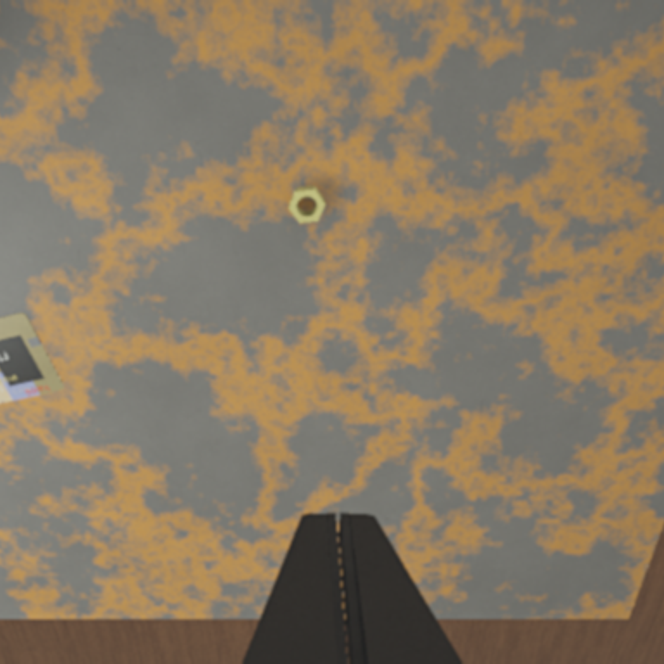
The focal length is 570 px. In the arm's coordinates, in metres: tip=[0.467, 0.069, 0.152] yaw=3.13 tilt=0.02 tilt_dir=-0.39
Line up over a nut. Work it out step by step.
Nut: pixel (308, 215)
Going straight down, the gripper lands at: (321, 233)
Offset right in the picture ≈ -0.007 m
Offset up in the picture ≈ 0.011 m
Picture right, in the arm's axes = (cos(yaw), sin(yaw)) = (cos(3.13), sin(3.13)) = (-1.000, 0.012)
Picture up, in the arm's axes = (-sin(yaw), cos(yaw)) = (-0.012, -1.000)
Move = offset right × picture right + offset up × picture up = -0.007 × (-1.000, 0.012) + 0.011 × (-0.012, -1.000) = (0.007, -0.011) m
Goal = tip + move = (0.467, 0.069) + (0.007, -0.011) = (0.474, 0.058) m
Length of the move = √(0.007² + (-0.011)²) = 0.013 m
Lined up before moving (within 0.02 m)? 0.013 < 0.02, so yes
